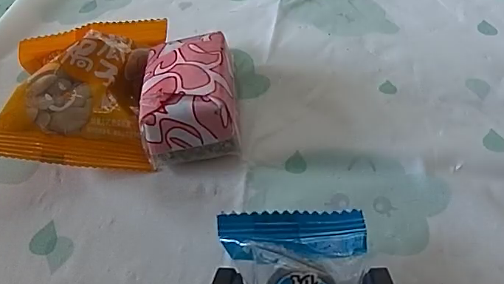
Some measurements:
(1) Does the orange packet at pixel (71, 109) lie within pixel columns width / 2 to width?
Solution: no
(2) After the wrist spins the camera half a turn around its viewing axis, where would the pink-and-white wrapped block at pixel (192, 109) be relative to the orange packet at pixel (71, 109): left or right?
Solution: left
